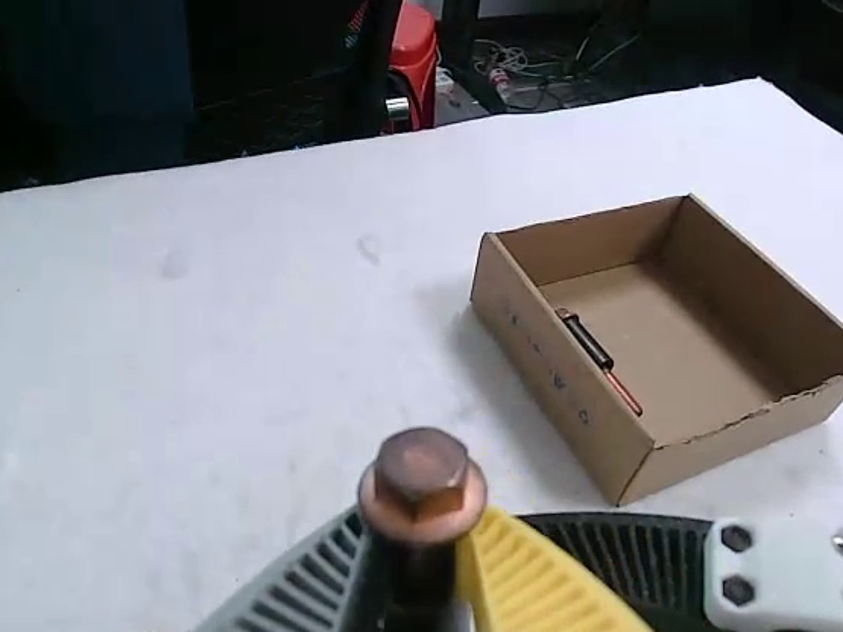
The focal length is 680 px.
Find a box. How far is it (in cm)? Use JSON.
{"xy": [555, 371], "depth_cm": 40.1}
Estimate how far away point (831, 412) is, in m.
0.437
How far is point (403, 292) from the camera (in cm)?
48.2
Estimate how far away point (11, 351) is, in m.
0.404
